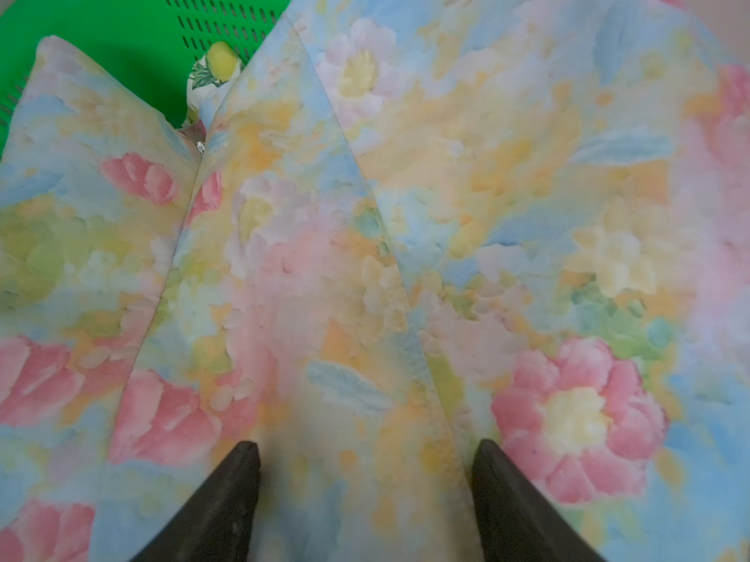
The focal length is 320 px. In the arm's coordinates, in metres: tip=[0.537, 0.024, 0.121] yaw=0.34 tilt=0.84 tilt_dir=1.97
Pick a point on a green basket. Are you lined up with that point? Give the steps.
Green basket: pixel (146, 40)
Spot straight below the gripper: (363, 458)
Gap right in the picture ≈ -0.153 m
Gap up in the picture ≈ 0.242 m
Picture right, in the arm's axes = (cos(yaw), sin(yaw)) = (cos(0.34), sin(0.34)) = (0.943, 0.333)
Picture up, in the arm's axes = (-sin(yaw), cos(yaw)) = (-0.333, 0.943)
Move = gap right × picture right + gap up × picture up = -0.153 × (0.943, 0.333) + 0.242 × (-0.333, 0.943) = (-0.225, 0.177) m
Target = tip + move = (0.537, 0.024) + (-0.225, 0.177) = (0.312, 0.201) m
Distance to move = √((-0.225)² + 0.177²) = 0.286 m
Lined up (within 0.02 m)? 0.286 ≥ 0.02, so no
